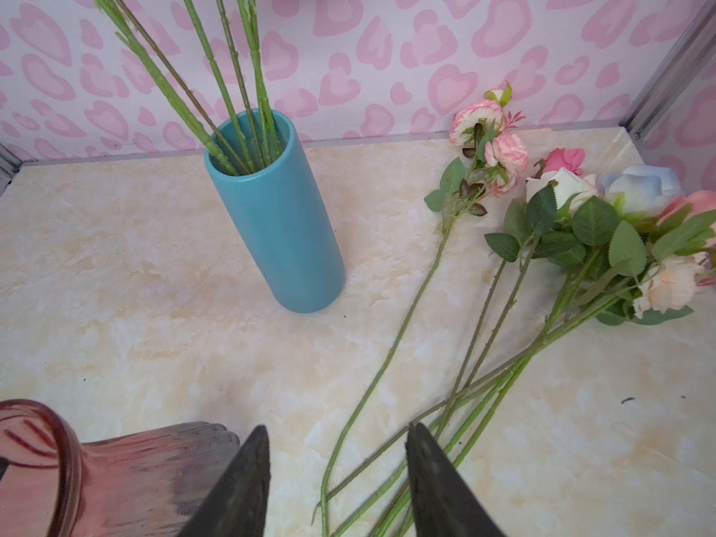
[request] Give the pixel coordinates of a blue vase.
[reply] column 276, row 223
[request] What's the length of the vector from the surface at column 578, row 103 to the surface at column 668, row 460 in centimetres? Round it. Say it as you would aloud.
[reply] forty-seven centimetres
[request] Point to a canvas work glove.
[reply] no canvas work glove in view
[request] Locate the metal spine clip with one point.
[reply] metal spine clip not visible
